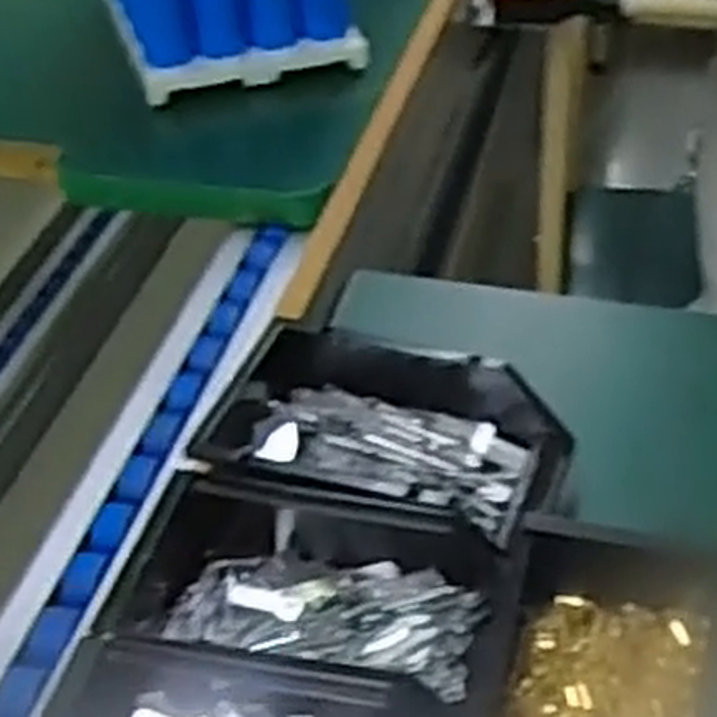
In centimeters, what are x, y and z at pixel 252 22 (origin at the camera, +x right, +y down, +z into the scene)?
(-7.8, -25.3, 96.9)

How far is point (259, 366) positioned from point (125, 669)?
20.4 cm

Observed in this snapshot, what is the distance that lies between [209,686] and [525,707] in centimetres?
14.1

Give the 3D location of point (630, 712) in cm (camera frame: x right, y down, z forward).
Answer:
(12.3, 16.2, 54.7)

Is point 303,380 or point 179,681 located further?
point 303,380

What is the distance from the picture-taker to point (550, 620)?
22.87 inches

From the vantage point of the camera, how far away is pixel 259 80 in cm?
99.2

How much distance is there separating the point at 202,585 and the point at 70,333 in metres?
0.862

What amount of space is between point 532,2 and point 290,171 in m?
0.330

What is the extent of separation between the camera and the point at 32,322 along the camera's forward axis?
1.383 m

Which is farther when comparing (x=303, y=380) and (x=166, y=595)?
(x=303, y=380)

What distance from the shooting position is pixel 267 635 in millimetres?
591

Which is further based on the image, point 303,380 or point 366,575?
point 303,380

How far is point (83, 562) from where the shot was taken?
0.665m

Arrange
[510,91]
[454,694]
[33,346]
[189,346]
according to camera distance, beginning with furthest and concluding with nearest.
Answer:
[510,91], [33,346], [189,346], [454,694]

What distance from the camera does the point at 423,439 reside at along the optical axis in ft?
2.249

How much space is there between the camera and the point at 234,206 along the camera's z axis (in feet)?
2.936

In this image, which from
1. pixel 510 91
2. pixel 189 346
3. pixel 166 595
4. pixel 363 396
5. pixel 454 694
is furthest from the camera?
pixel 510 91

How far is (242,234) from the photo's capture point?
2.943 feet

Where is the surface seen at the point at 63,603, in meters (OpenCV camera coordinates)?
(-0.151, 0.126, 0.648)

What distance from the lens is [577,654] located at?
1.865 ft

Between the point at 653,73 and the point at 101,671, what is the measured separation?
2.075 meters
